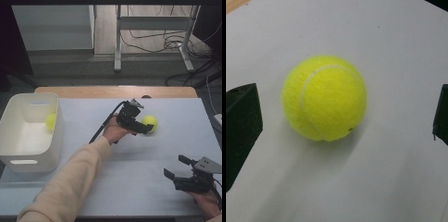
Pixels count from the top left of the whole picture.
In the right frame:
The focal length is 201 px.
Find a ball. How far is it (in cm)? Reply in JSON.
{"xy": [324, 98], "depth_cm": 12.8}
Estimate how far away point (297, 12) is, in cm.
25.9
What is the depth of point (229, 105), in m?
0.074
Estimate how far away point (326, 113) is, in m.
0.130
